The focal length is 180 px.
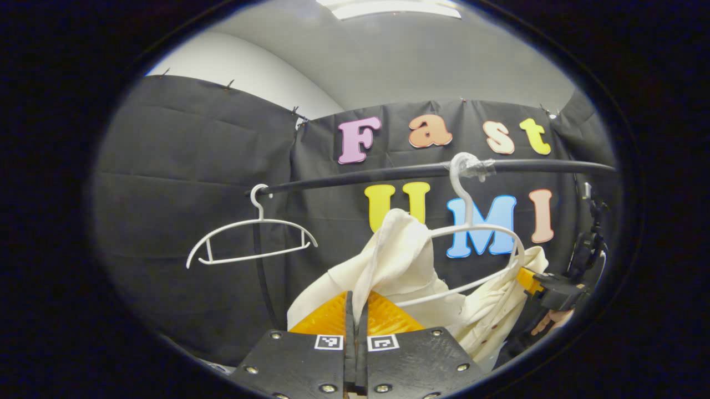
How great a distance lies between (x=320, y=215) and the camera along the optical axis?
1015mm

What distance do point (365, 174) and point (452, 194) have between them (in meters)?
0.677

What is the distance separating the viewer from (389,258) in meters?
0.139

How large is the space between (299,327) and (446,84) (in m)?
2.828

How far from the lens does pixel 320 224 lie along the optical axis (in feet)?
3.307

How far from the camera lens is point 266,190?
39.1 cm

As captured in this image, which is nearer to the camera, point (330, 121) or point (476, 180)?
point (476, 180)

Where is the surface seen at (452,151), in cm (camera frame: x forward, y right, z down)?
(78.9, 51.4, -30.6)

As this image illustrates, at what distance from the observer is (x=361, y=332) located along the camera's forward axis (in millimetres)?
74

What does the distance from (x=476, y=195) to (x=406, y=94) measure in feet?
7.470

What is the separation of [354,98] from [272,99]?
1.511m

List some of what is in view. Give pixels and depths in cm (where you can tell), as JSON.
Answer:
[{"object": "black rail", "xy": [388, 172], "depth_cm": 24.2}, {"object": "white hanger", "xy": [471, 226]}]

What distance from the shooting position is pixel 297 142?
3.850ft

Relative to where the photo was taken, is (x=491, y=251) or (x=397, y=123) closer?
(x=491, y=251)

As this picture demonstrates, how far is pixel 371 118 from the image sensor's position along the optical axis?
0.996 m

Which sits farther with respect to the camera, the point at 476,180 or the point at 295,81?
the point at 295,81

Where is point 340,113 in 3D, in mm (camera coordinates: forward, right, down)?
(1106, -96, -711)

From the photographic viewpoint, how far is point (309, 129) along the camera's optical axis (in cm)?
117.8
